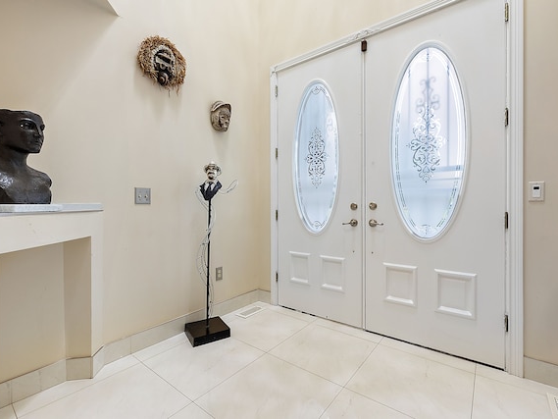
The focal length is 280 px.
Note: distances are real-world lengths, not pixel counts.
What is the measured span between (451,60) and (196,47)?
6.45 feet

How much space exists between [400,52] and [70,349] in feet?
9.78

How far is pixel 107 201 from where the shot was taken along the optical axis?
6.03 feet

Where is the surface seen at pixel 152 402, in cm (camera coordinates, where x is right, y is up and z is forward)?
(-66, -102, 147)

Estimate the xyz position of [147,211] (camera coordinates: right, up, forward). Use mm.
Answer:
(-962, -14, 2049)

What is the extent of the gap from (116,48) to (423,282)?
2661 mm

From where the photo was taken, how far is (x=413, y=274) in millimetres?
2012

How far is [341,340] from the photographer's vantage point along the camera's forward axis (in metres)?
2.11

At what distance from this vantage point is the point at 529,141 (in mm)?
1603

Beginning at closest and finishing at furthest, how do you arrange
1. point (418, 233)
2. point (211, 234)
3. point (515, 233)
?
point (515, 233)
point (418, 233)
point (211, 234)

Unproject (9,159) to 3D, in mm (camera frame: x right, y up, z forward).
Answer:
(-1279, 238, 1342)

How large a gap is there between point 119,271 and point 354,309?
71.6 inches

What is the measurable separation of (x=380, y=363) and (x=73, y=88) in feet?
8.47

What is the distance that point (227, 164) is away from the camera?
2.62 metres

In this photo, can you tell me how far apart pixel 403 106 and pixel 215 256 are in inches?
78.4

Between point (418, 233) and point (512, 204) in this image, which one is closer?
point (512, 204)

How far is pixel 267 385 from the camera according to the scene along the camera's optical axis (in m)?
1.59

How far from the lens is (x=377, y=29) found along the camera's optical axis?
84.1 inches

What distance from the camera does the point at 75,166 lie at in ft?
5.61

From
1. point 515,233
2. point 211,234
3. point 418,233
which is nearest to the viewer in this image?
point 515,233

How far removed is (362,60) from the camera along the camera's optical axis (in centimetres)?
223

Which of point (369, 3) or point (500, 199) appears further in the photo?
point (369, 3)

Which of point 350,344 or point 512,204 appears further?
point 350,344
